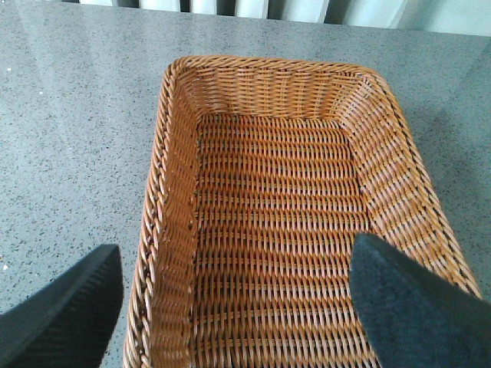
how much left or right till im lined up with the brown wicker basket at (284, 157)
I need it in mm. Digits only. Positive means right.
45

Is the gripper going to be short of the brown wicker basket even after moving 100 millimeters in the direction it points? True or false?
true

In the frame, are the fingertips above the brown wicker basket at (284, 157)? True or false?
false

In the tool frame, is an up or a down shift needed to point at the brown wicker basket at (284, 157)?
down

